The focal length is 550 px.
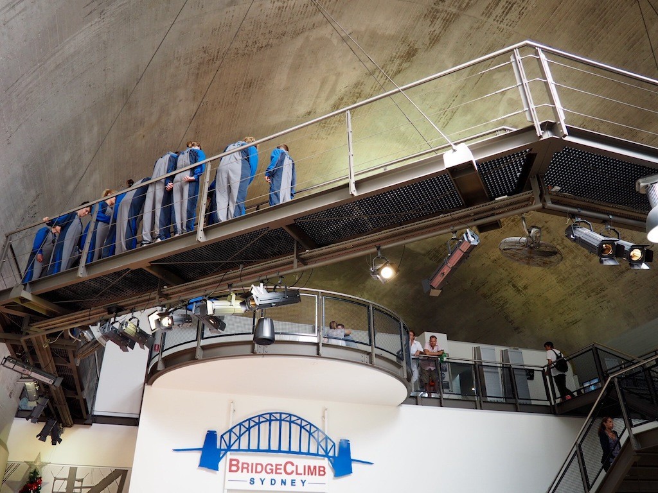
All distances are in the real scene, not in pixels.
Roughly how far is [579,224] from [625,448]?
15.9 ft

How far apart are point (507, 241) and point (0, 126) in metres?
7.29

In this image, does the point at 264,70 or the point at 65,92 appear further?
the point at 264,70

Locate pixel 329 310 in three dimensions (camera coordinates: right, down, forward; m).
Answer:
(0.02, 1.06, 9.23)

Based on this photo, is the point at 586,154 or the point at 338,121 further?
the point at 338,121

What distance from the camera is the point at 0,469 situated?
11102mm

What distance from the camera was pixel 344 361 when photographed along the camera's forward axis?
8945 millimetres

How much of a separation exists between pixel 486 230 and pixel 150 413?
6.63m

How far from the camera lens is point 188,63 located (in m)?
10.3

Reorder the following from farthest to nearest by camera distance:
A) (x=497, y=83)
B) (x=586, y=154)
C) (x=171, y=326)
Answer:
(x=497, y=83), (x=171, y=326), (x=586, y=154)

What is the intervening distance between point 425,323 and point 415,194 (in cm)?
1100

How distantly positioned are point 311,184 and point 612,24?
23.8ft

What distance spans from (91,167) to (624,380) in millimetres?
10206

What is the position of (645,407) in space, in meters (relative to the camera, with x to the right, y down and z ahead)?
(5.06, 2.59, 8.87)

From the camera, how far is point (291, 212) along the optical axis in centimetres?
669

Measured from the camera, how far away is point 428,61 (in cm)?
1150

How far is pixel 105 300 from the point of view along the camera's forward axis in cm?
887

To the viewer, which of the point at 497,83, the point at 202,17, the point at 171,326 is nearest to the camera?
the point at 171,326

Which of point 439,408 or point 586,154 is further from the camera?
point 439,408

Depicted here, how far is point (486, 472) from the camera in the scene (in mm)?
10750

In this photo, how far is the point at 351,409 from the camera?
10656 millimetres

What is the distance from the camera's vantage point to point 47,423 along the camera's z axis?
11.3 meters

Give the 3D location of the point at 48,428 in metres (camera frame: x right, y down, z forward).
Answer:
(-5.71, 3.71, 11.27)
